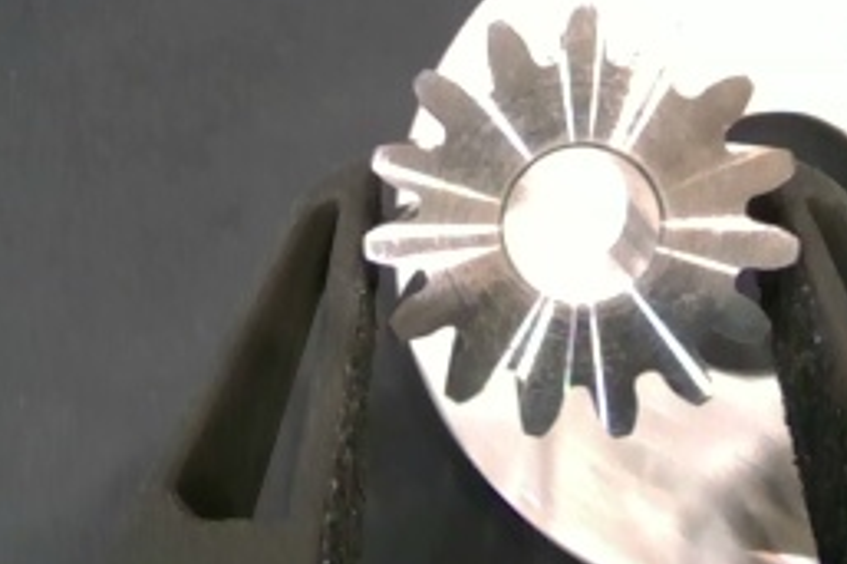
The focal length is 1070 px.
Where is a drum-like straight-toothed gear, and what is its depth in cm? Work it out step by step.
Location: (575, 239)
Edges: (391, 145), (758, 310)
Span in the image = sqrt((758 - 391)^2 + (310 - 145)^2) = 402 px
Physical span: about 3.9 cm
Distance from the camera = focal length * physical span / span in the image = 1070 * 3.9 / 402 = 10.4 cm
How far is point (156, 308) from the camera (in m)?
0.220
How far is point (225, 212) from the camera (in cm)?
21.7
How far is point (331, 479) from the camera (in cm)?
8.0
